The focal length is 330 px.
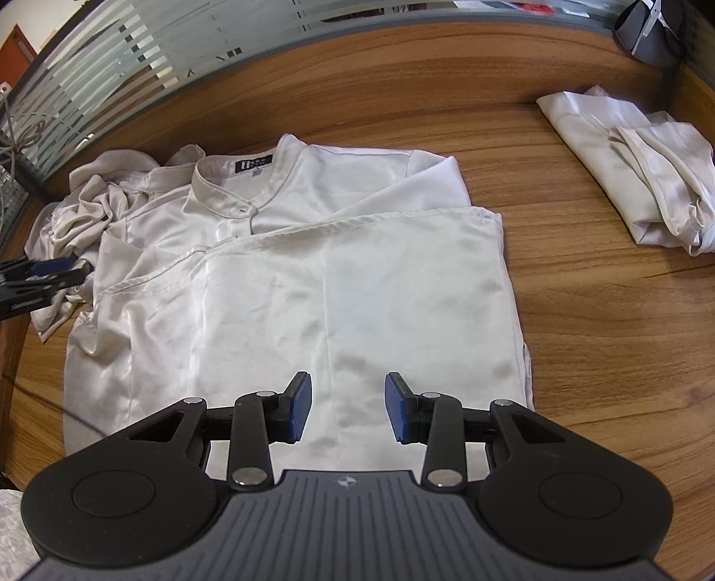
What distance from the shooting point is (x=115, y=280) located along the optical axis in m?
0.378

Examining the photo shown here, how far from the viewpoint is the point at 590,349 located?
213mm

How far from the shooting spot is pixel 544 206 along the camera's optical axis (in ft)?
0.923

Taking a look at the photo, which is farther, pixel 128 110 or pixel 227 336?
pixel 128 110

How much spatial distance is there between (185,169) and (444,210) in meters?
0.379

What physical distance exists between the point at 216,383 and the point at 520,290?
0.887ft

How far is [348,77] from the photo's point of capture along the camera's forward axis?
14.16 inches

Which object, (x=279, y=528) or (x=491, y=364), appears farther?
(x=491, y=364)

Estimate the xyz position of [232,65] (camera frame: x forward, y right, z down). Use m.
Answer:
(0.339, -0.150, -0.310)

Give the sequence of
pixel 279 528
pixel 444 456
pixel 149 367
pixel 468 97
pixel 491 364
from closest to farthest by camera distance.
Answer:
pixel 279 528
pixel 444 456
pixel 491 364
pixel 149 367
pixel 468 97

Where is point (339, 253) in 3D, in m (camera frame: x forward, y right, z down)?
(0.303, -0.006, -0.043)

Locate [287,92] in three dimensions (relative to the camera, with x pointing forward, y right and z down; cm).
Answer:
(38.1, -7.9, -28.1)

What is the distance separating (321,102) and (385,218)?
227 millimetres

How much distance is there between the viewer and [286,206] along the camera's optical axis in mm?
364

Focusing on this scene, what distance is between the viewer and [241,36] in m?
0.306

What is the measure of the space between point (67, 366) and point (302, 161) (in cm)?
40.5

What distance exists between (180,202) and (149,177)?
7.9 cm

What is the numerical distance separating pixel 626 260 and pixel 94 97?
74.2 cm

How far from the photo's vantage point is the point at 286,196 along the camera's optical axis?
1.217ft

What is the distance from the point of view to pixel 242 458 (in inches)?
2.50

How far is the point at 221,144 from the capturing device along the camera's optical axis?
456mm

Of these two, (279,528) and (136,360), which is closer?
(279,528)

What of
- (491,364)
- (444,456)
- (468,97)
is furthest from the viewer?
(468,97)
